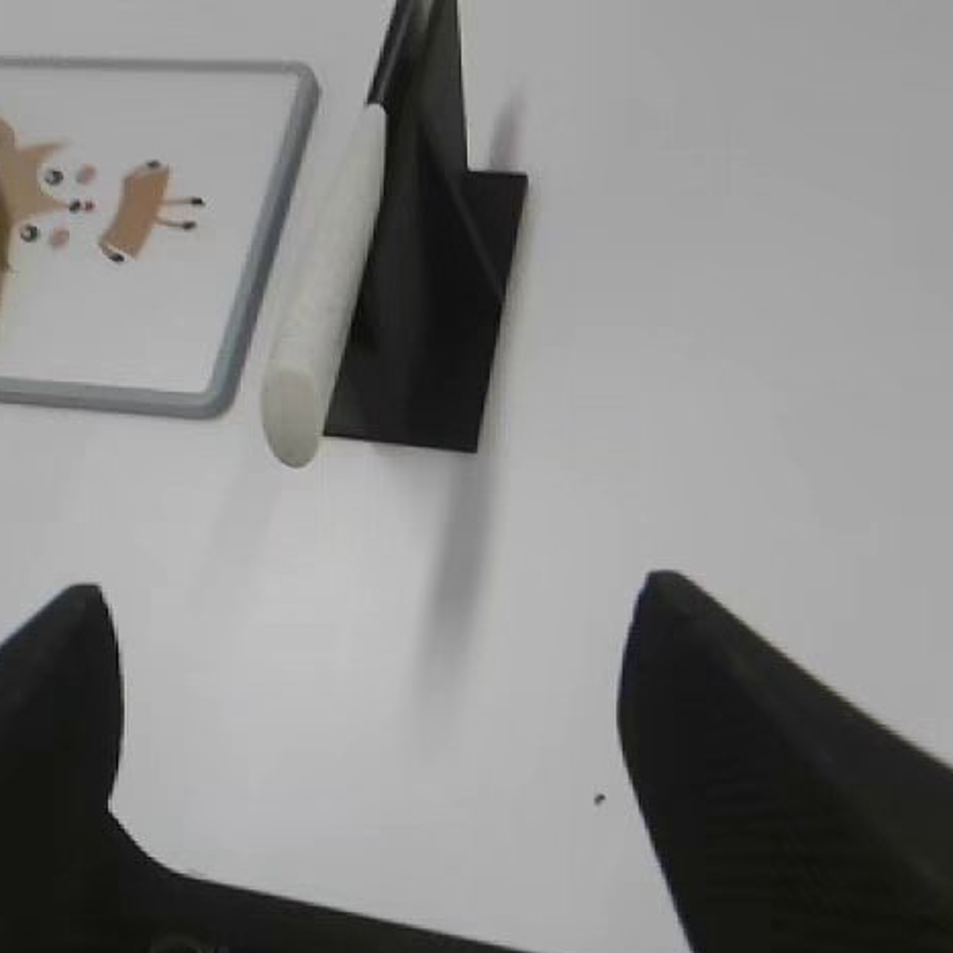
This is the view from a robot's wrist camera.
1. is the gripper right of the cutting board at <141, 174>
yes
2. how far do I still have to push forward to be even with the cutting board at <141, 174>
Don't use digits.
forty-three centimetres
